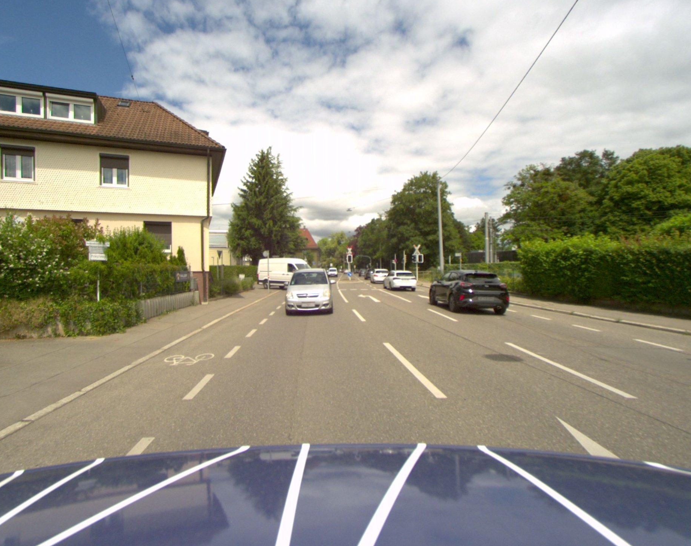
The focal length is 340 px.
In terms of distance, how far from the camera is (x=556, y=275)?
1599 centimetres

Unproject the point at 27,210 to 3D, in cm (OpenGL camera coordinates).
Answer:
(-1268, 250, -1218)

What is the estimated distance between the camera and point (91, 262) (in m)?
7.51

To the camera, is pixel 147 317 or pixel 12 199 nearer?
pixel 147 317

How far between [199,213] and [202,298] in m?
3.89

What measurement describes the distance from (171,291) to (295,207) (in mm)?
36684

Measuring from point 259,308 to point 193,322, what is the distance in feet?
15.0

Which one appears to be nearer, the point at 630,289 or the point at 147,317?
the point at 147,317

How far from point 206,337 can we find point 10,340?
411 centimetres

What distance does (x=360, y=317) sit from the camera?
36.6ft

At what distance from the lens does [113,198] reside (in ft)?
44.3

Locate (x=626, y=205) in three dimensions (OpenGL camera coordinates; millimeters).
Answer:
(35781, 8728, -49352)

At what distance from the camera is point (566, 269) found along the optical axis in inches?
607

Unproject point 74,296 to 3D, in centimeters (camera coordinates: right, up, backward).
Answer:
(-646, -55, -740)

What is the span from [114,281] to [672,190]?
6030 centimetres

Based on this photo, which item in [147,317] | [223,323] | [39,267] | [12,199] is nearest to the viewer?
[39,267]

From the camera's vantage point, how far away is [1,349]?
20.8 feet

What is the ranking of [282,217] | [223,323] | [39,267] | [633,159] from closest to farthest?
[39,267]
[223,323]
[282,217]
[633,159]

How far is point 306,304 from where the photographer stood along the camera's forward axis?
39.9 feet

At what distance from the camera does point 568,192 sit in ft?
167

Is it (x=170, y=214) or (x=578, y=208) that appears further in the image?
(x=578, y=208)

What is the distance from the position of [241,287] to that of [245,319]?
1034 centimetres

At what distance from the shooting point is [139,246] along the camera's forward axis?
1189 cm
